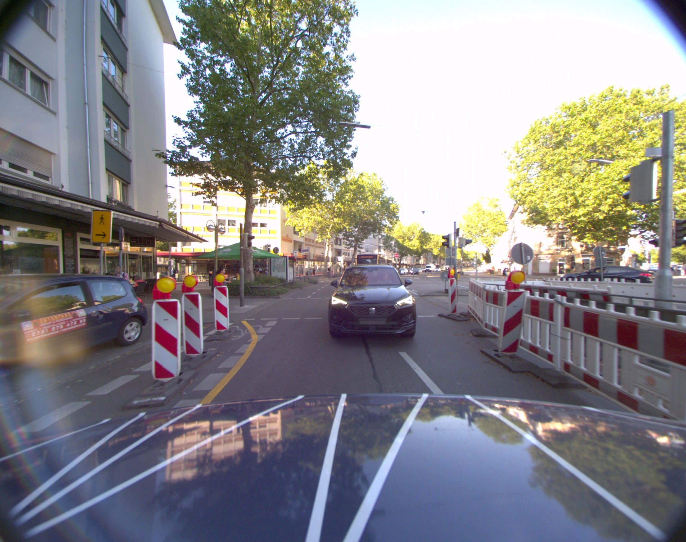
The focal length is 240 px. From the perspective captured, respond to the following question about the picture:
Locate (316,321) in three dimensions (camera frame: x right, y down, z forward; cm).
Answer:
(-89, 152, 770)

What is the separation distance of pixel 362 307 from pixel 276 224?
32119mm

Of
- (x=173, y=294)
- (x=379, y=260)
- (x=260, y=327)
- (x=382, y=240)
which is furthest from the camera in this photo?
(x=382, y=240)

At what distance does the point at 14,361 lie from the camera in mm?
3217

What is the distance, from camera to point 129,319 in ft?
16.2

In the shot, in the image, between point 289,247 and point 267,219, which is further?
point 289,247

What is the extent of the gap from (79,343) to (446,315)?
888 cm

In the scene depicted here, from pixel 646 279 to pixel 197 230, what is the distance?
41817 millimetres

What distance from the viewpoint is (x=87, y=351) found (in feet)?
13.6

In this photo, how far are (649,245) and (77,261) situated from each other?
24.0m

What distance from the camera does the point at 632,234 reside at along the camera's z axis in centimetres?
3335

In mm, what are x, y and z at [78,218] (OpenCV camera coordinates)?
(-10068, -2085, 9132)

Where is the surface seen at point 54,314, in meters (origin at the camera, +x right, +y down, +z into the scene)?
(-5.46, 0.76, 4.53)

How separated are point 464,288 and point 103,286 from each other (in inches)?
787

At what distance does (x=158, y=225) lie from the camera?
420 inches

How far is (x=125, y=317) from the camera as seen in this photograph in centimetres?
487

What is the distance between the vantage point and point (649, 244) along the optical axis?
10.1 meters

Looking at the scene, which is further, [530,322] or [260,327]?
[260,327]

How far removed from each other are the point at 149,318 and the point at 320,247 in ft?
156

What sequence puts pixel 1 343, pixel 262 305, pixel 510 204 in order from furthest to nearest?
1. pixel 510 204
2. pixel 262 305
3. pixel 1 343

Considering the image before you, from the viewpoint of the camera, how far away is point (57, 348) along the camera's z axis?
371 centimetres

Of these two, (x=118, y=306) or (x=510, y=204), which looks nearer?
(x=118, y=306)

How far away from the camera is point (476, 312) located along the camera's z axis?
20.1 feet
